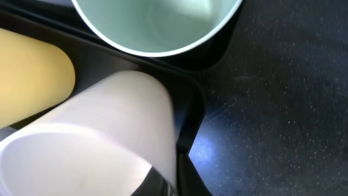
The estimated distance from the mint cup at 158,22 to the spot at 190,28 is 2.7 cm.
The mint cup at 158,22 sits 14.7 cm from the camera.
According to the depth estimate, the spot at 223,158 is 16.1 cm from the camera.
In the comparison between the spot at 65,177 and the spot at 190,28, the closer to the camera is the spot at 65,177.
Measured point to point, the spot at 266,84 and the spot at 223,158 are 7.4 cm apart.
